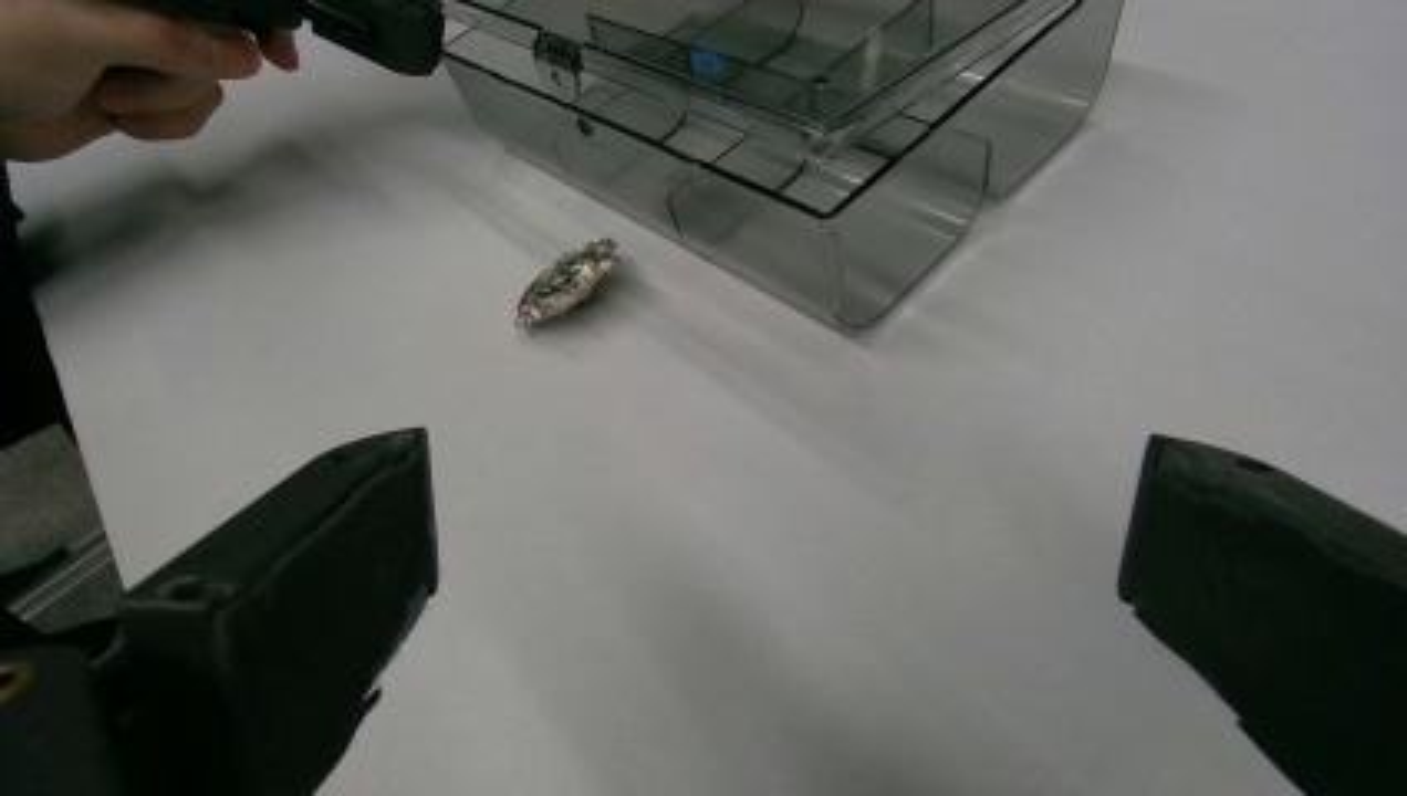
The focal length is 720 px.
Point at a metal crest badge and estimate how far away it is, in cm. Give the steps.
Location: (559, 290)
Edge pixels: (517, 325), (617, 242)
Size in pixels = √((617 - 517)² + (325 - 242)²) = 130 px
True size ≈ 3.9 cm
Distance from the camera = focal length × true size / size in pixels = 720 × 3.9 / 130 = 21.6 cm
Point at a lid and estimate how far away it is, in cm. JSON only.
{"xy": [768, 81], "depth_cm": 22.8}
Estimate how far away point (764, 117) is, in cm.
23.9
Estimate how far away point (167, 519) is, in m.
0.209
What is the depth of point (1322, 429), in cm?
14.7
